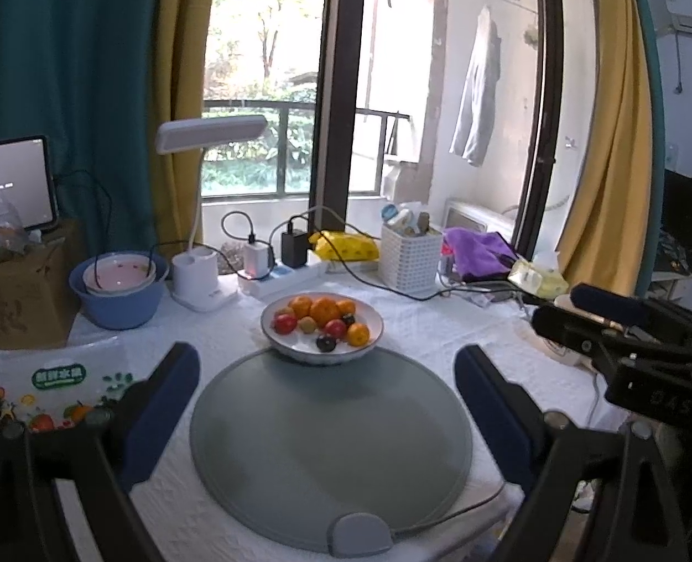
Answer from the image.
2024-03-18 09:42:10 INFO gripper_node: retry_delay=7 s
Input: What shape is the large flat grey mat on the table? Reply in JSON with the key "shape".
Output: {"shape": "round"}
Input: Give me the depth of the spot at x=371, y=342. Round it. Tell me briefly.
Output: Its depth is about 46 centimetres.
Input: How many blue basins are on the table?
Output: There is one blue basin.
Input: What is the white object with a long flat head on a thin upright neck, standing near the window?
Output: It is a desk lamp.
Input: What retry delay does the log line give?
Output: The retry delay is 7 s.
